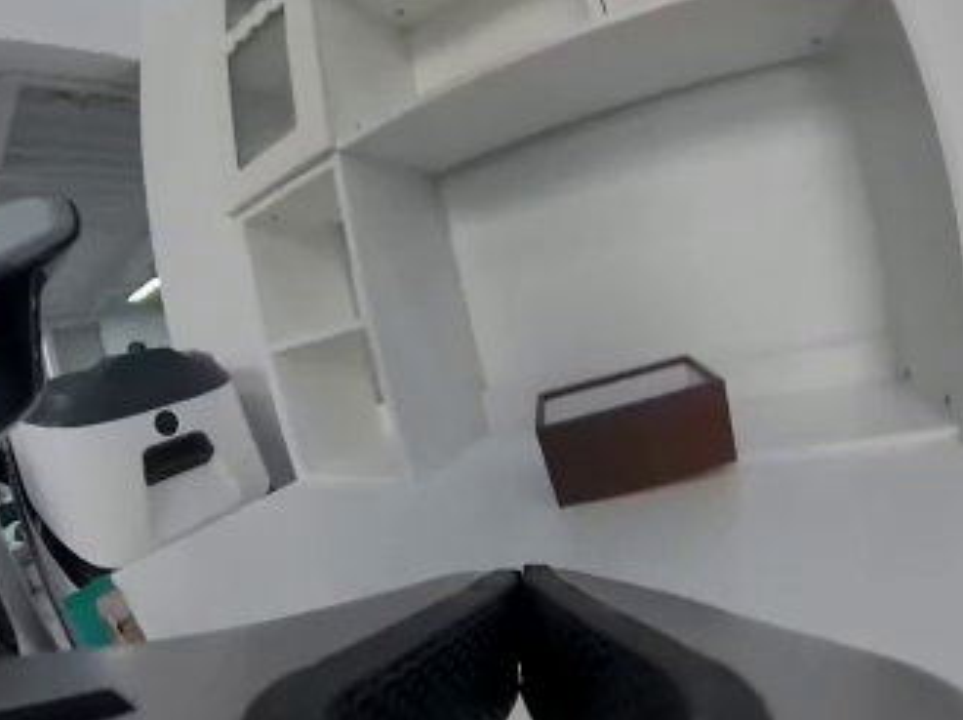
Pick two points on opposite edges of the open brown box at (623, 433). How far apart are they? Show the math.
Physical size ≈ 19.5 cm
Endpoints: (541, 455), (728, 406)
Apparent size = √((728 − 541)² + (455 − 406)²) = 193 px
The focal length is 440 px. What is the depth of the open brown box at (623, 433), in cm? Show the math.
Depth = focal length × physical size ÷ apparent size = 440 × 19.5 ÷ 193 = 44.5 cm
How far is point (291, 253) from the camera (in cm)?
76.2
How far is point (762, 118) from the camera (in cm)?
54.2
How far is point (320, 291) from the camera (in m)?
0.814
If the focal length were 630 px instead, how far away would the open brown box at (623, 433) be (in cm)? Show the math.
Depth = focal length × physical size ÷ apparent size = 630 × 19.5 ÷ 193 = 63.7 cm
